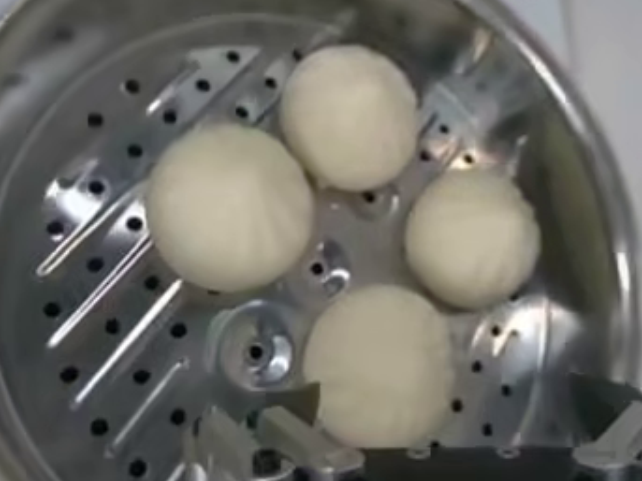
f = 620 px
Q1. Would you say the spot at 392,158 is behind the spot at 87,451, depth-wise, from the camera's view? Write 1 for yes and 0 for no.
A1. 1

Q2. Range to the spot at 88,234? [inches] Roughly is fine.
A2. 11 in

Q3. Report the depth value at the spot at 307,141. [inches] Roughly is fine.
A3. 12 in

